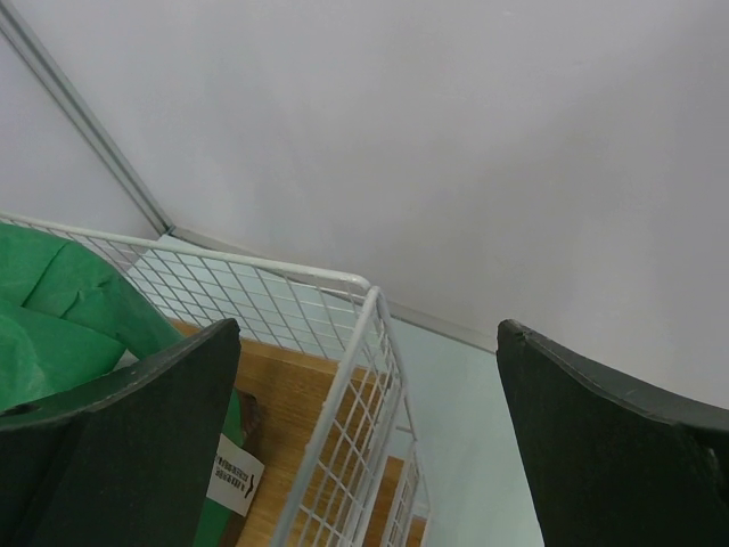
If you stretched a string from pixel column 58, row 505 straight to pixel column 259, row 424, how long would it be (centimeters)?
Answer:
14.0 cm
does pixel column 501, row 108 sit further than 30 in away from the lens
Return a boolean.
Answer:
false
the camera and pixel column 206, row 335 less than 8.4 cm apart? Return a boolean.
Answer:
false
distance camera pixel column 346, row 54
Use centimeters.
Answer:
40.5 cm
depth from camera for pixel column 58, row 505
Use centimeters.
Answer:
6.5 cm
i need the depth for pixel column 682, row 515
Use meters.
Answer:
0.064 m
